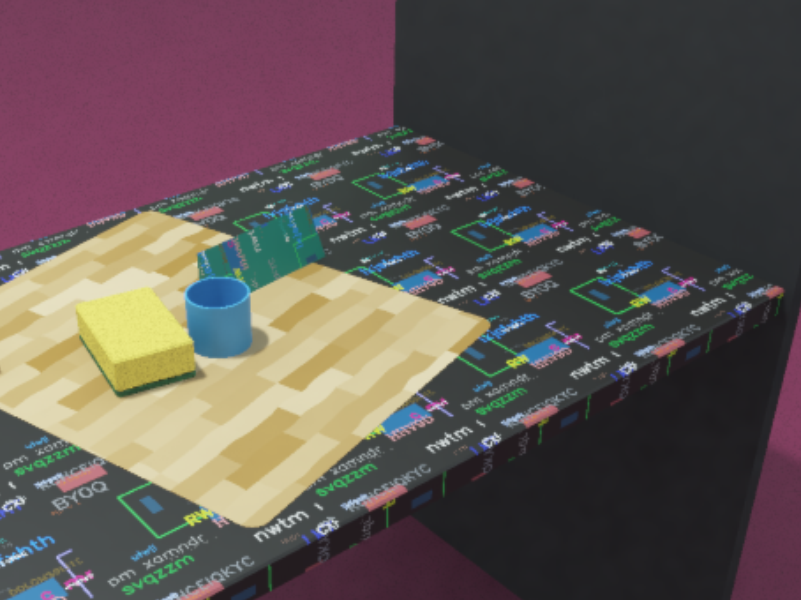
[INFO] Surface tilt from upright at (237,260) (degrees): 25
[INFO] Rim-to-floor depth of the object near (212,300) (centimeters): 5
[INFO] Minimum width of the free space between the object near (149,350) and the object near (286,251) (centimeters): 6
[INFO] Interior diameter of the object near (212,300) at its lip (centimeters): 5
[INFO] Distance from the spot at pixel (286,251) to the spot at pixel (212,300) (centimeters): 13
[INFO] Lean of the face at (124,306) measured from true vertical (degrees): 90
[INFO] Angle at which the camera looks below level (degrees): 30
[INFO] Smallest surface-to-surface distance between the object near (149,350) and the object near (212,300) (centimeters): 1
